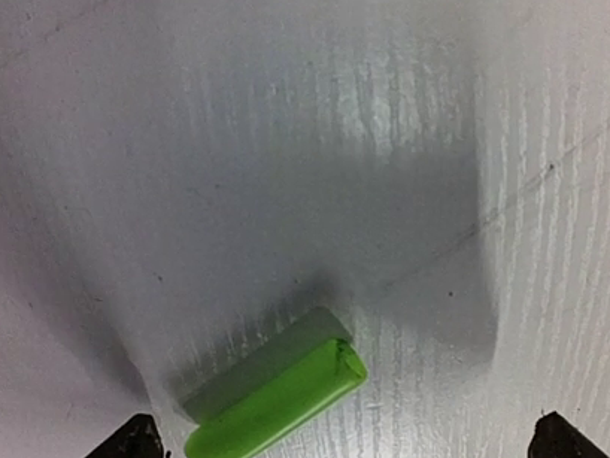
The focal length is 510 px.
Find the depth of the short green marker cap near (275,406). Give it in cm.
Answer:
10.0 centimetres
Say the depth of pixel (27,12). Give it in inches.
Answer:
2.7 inches
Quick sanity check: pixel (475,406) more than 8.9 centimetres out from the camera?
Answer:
Yes
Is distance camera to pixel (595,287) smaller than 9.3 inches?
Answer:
Yes
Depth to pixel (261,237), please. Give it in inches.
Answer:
3.6 inches
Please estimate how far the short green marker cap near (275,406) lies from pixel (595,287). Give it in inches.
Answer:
3.0 inches
